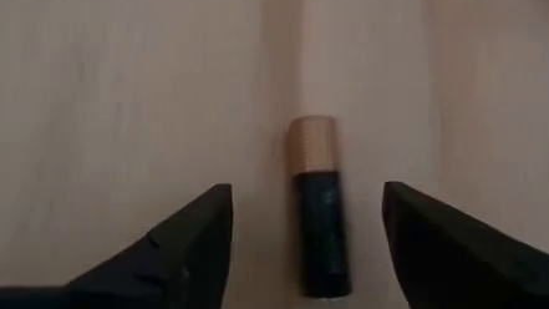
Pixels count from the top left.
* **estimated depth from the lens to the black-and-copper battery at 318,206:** 10.6 centimeters
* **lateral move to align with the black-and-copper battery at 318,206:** right 0.2 centimeters
